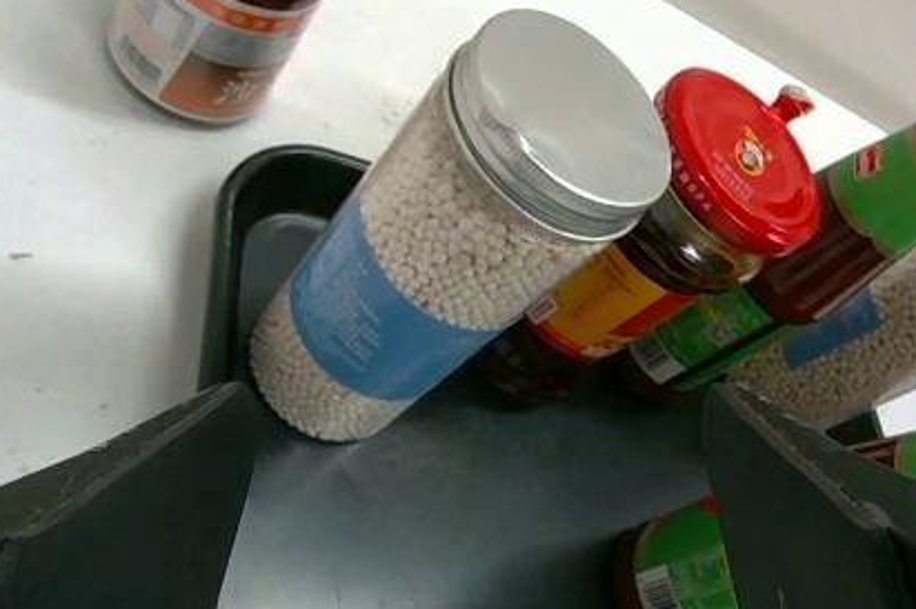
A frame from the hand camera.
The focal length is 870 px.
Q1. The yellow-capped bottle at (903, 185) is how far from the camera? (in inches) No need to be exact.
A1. roughly 11 inches

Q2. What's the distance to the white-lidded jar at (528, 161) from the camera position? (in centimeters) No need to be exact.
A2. roughly 18 centimeters

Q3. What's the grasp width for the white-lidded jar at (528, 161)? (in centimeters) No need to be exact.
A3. roughly 5 centimeters

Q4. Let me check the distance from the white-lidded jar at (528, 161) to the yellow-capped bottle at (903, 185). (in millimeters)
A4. roughly 164 millimeters

